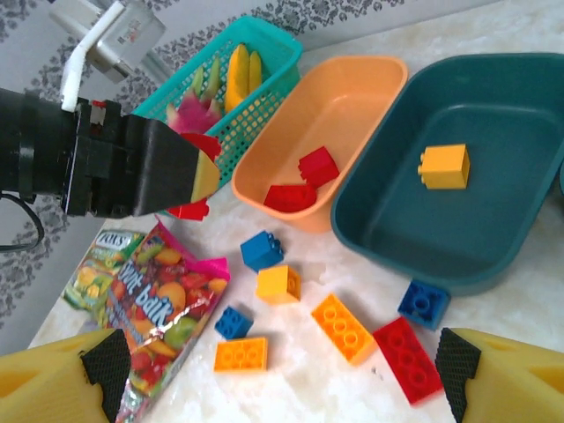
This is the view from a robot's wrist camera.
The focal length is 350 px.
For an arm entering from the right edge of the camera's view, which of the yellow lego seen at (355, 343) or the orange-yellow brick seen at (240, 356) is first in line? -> the yellow lego
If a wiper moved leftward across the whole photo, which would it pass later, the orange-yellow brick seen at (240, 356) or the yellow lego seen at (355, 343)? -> the orange-yellow brick
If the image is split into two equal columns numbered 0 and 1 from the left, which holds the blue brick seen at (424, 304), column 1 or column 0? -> column 1
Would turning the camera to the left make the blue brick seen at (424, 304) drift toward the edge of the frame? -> yes
